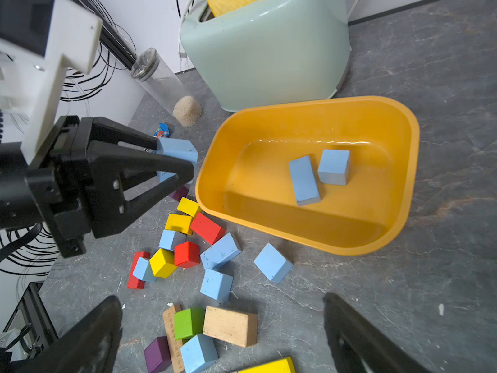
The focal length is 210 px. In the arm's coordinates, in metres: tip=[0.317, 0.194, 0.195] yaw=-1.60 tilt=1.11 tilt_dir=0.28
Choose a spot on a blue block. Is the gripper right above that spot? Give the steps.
Blue block: at (301, 168)
Spot straight below the gripper: (310, 316)
Gap right in the picture ≈ 0.026 m, after correcting for the viewing angle (in raw pixels, the point is left of the landing spot)
Gap up in the picture ≈ 0.162 m
Picture right, in the arm's axes = (cos(yaw), sin(yaw)) = (cos(-1.60), sin(-1.60)) = (-0.029, -1.000)
Picture up, in the arm's axes = (-sin(yaw), cos(yaw)) = (1.000, -0.029)
Move = gap right × picture right + gap up × picture up = 0.026 × (-0.029, -1.000) + 0.162 × (1.000, -0.029) = (0.161, -0.031) m
New position = tip + move = (0.317, 0.194) + (0.161, -0.031) = (0.478, 0.163) m
Length of the move = √(0.161² + (-0.031)²) = 0.164 m
Lined up (within 0.02 m)? 0.164 ≥ 0.02, so no
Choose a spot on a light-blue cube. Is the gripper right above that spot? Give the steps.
Light-blue cube: at (272, 263)
Spot straight below the gripper: (310, 316)
Gap right in the picture ≈ -0.026 m
Gap up in the picture ≈ 0.050 m
Picture right, in the arm's axes = (cos(yaw), sin(yaw)) = (cos(-1.60), sin(-1.60)) = (-0.029, -1.000)
Picture up, in the arm's axes = (-sin(yaw), cos(yaw)) = (1.000, -0.029)
Move = gap right × picture right + gap up × picture up = -0.026 × (-0.029, -1.000) + 0.050 × (1.000, -0.029) = (0.051, 0.025) m
New position = tip + move = (0.317, 0.194) + (0.051, 0.025) = (0.368, 0.219) m
Length of the move = √(0.051² + 0.025²) = 0.057 m
Lined up (within 0.02 m)? 0.057 ≥ 0.02, so no
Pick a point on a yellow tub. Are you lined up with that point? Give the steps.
Yellow tub: at (243, 189)
Spot straight below the gripper: (310, 316)
Gap right in the picture ≈ -0.070 m
Gap up in the picture ≈ 0.168 m
Picture right, in the arm's axes = (cos(yaw), sin(yaw)) = (cos(-1.60), sin(-1.60)) = (-0.029, -1.000)
Picture up, in the arm's axes = (-sin(yaw), cos(yaw)) = (1.000, -0.029)
Move = gap right × picture right + gap up × picture up = -0.070 × (-0.029, -1.000) + 0.168 × (1.000, -0.029) = (0.170, 0.065) m
New position = tip + move = (0.317, 0.194) + (0.170, 0.065) = (0.487, 0.259) m
Length of the move = √(0.170² + 0.065²) = 0.182 m
Lined up (within 0.02 m)? 0.182 ≥ 0.02, so no
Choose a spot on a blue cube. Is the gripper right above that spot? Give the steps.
Blue cube: at (216, 286)
Spot straight below the gripper: (310, 316)
Gap right in the picture ≈ -0.105 m
Gap up in the picture ≈ 0.031 m
Picture right, in the arm's axes = (cos(yaw), sin(yaw)) = (cos(-1.60), sin(-1.60)) = (-0.029, -1.000)
Picture up, in the arm's axes = (-sin(yaw), cos(yaw)) = (1.000, -0.029)
Move = gap right × picture right + gap up × picture up = -0.105 × (-0.029, -1.000) + 0.031 × (1.000, -0.029) = (0.034, 0.104) m
New position = tip + move = (0.317, 0.194) + (0.034, 0.104) = (0.351, 0.298) m
Length of the move = √(0.034² + 0.104²) = 0.109 m
Lined up (within 0.02 m)? 0.109 ≥ 0.02, so no
